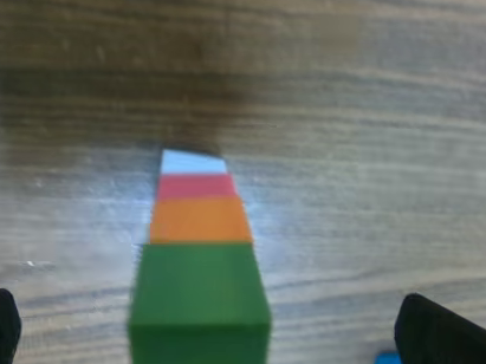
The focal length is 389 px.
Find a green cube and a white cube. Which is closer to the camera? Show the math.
Green cube: at (199, 308), depth ≈ 7.1 cm
White cube: at (193, 162), depth ≈ 16.1 cm
Depths: 7.1 < 16.1
Closer: green cube
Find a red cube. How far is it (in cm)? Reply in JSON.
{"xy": [196, 187], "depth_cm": 12.1}
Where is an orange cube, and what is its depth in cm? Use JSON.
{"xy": [201, 219], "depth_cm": 10.1}
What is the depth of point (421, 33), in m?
0.148
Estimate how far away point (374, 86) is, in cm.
15.5
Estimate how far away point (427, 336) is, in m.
0.085
